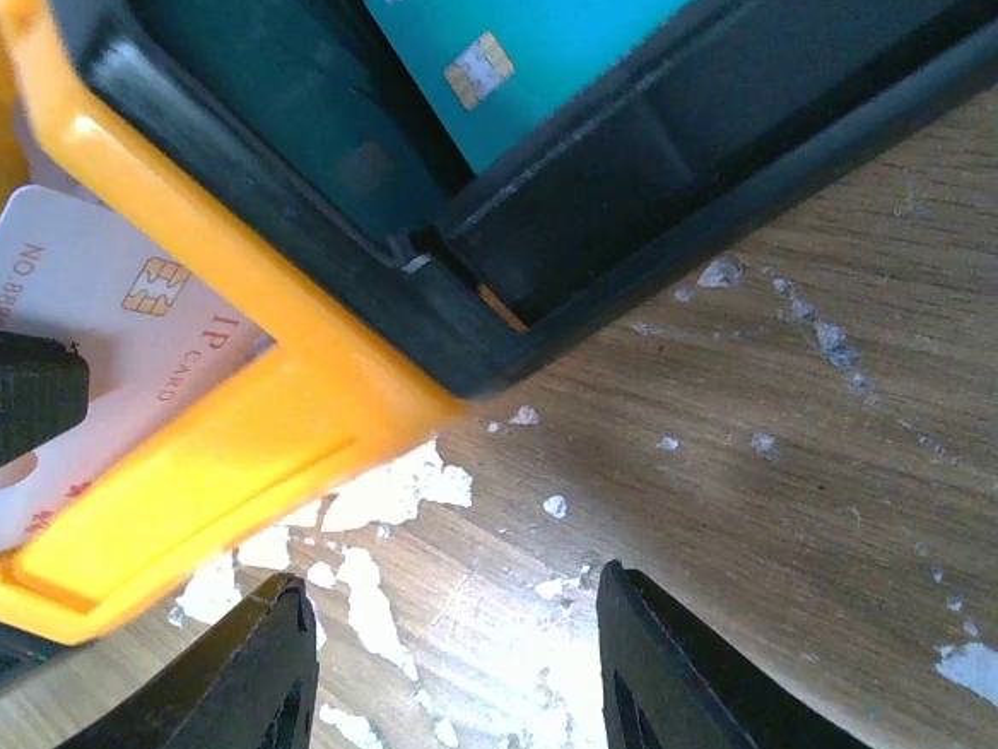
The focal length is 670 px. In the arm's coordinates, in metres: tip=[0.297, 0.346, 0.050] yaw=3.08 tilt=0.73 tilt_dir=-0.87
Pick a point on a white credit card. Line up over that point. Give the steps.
White credit card: pixel (65, 271)
Where the gripper would land: (560, 560)
Gap right in the image ≈ -0.059 m
Gap up in the image ≈ 0.051 m
Image right, in the arm's axes = (cos(yaw), sin(yaw)) = (cos(3.08), sin(3.08)) = (-0.998, 0.062)
Image up, in the arm's axes = (-sin(yaw), cos(yaw)) = (-0.062, -0.998)
Move = gap right · image right + gap up · image up = -0.059 · (-0.998, 0.062) + 0.051 · (-0.062, -0.998) = (0.056, -0.055) m
Goal = tip + move = (0.297, 0.346) + (0.056, -0.055) = (0.353, 0.291) m
Length of the move = √(0.056² + (-0.055)²) = 0.078 m
Lined up already (within 0.02 m)? 0.078 ≥ 0.02, so no
